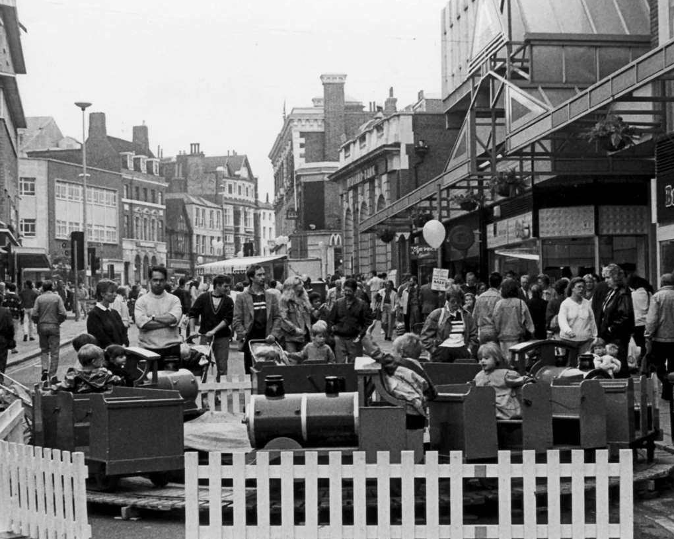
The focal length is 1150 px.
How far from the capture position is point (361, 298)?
55.1ft

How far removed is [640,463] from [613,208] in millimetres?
19118

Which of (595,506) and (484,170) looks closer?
(595,506)

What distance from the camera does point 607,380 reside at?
8985 mm

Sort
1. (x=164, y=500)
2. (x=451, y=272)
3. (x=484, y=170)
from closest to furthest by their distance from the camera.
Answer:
(x=164, y=500) < (x=484, y=170) < (x=451, y=272)

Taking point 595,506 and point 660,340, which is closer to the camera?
point 595,506

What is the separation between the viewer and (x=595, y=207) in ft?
90.4

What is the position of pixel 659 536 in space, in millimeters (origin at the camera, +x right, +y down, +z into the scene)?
(2024, 1678, 7197)

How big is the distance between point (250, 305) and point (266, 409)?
827 cm

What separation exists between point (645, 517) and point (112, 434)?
3724mm

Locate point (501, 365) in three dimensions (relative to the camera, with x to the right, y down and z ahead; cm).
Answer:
(130, 76, 911)

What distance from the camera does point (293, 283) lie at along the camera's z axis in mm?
15523

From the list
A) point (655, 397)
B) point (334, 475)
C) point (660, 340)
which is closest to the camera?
point (334, 475)

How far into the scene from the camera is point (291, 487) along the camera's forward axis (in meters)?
6.49

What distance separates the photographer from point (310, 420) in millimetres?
7874

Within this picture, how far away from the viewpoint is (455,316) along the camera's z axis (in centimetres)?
1586

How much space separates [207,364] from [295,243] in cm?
6491

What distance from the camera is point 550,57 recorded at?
28.5 meters

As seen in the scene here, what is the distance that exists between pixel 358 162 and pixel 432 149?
5268 millimetres

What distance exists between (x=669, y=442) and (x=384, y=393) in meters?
4.57

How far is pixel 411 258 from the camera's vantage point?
4551cm

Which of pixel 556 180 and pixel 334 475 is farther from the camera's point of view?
pixel 556 180

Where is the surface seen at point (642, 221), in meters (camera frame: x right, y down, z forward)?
(7.33, -1.15, 27.68)
